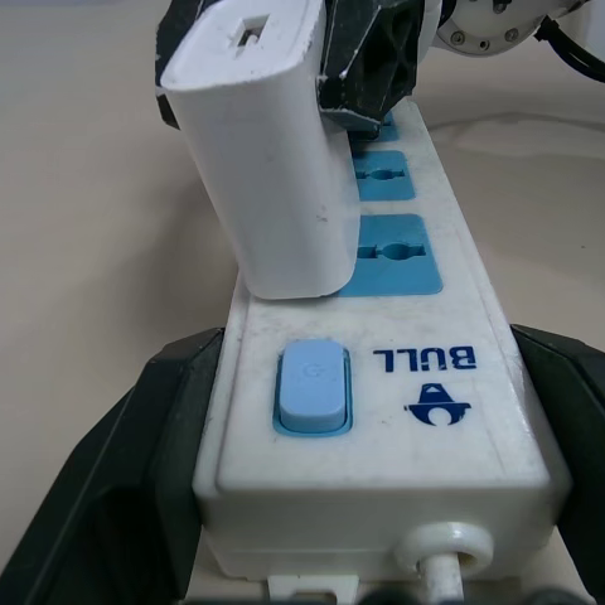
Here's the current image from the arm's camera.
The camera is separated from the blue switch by 8cm.
